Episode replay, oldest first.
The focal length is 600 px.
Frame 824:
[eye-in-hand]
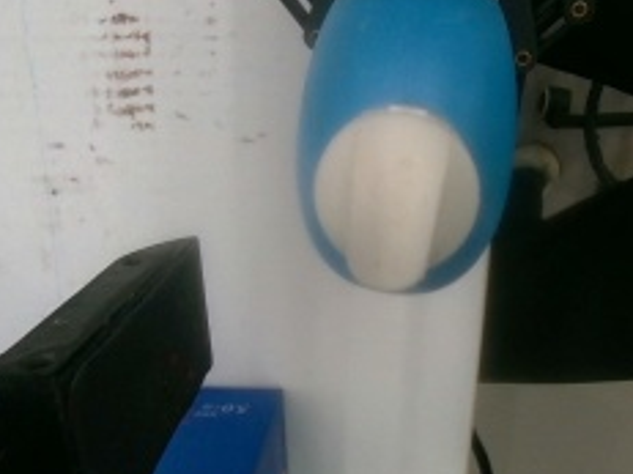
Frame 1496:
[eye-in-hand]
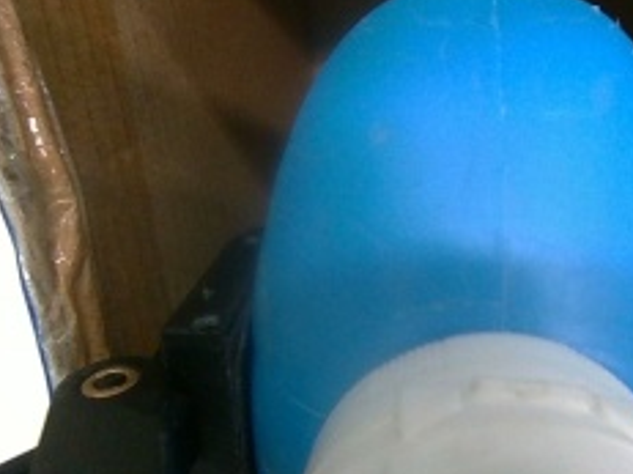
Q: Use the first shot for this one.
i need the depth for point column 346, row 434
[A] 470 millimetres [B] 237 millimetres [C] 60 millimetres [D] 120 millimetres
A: [A] 470 millimetres
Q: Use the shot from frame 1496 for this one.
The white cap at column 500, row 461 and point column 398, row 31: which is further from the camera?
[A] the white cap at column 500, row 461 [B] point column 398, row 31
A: [B] point column 398, row 31
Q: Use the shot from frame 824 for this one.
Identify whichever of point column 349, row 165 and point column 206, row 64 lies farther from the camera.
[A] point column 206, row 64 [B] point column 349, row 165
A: [A] point column 206, row 64
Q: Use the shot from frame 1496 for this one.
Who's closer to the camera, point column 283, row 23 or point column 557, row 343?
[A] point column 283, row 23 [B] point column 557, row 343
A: [B] point column 557, row 343
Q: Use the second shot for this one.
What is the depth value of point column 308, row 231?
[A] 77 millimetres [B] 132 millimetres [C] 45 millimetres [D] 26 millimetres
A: [A] 77 millimetres
